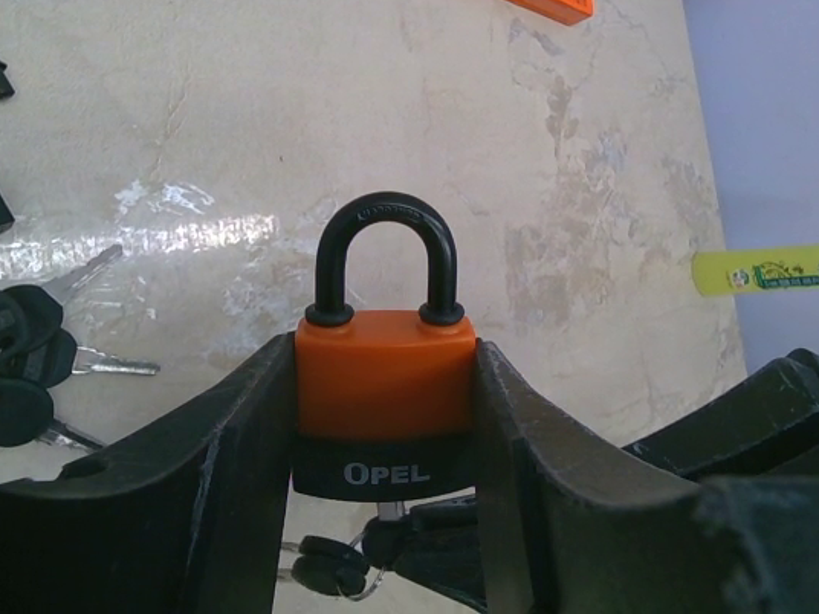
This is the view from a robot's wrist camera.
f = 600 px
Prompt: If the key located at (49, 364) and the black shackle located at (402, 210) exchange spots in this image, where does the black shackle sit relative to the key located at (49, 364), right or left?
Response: left

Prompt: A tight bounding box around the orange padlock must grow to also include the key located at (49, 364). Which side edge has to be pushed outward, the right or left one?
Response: left

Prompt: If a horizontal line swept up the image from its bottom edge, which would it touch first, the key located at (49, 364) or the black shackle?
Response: the key

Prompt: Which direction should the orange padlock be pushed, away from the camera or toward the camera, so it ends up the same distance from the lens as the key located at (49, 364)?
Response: away from the camera

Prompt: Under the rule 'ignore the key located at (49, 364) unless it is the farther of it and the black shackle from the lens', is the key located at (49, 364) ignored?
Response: no

